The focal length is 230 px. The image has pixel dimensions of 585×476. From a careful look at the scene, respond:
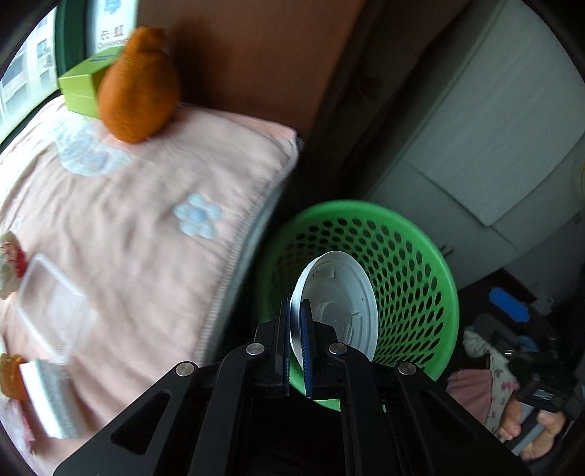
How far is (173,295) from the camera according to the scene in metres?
0.147

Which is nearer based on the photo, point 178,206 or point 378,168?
point 178,206

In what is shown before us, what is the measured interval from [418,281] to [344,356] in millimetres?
307

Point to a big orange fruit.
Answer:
[139,88]

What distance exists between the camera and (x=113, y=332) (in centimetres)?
12.0

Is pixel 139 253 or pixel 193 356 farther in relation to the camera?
pixel 139 253

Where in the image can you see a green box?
[78,90]

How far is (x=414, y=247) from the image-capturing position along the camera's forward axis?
0.307m

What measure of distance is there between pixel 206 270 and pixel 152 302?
0.050 metres

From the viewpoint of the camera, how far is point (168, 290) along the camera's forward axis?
14.8cm

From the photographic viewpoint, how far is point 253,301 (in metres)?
0.229

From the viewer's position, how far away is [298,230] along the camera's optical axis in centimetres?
29.2

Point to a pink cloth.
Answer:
(146, 238)

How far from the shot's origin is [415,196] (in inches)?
21.23

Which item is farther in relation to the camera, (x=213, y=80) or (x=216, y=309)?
(x=213, y=80)

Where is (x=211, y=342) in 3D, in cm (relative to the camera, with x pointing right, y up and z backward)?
(-5.7, -6.6, -14.3)

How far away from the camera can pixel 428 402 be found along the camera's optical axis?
50 mm

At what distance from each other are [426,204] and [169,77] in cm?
64.2

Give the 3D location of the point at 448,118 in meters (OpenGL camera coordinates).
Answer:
(0.332, 0.276, -0.330)

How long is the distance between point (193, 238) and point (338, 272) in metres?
0.118

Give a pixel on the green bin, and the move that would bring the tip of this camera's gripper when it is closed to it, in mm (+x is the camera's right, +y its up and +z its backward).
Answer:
(420,256), offset (199, 23, -178)

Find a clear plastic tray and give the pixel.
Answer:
(47, 304)

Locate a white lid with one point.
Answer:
[338, 304]
